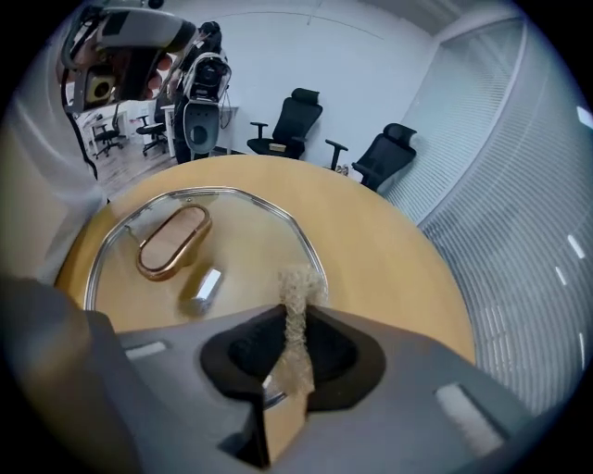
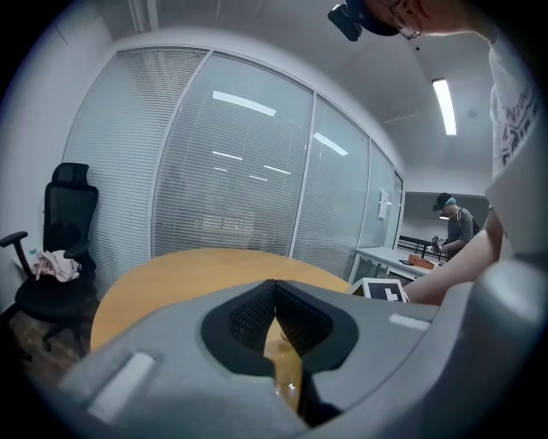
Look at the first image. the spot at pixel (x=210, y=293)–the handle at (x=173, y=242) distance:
7.4 centimeters.
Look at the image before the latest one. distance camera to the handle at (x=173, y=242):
8.4 centimeters.
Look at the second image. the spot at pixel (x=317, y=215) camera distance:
119.6 centimeters.
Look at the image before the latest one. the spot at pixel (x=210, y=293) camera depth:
13.0 centimeters.
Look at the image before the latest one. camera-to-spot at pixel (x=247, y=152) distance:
186.2 centimeters.
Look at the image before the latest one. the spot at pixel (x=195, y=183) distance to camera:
22.6 centimeters.
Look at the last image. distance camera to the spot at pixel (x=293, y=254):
113.4 centimeters.
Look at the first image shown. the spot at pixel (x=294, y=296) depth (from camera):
10.4 centimeters.
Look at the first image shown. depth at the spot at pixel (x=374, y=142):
114.1 centimeters.
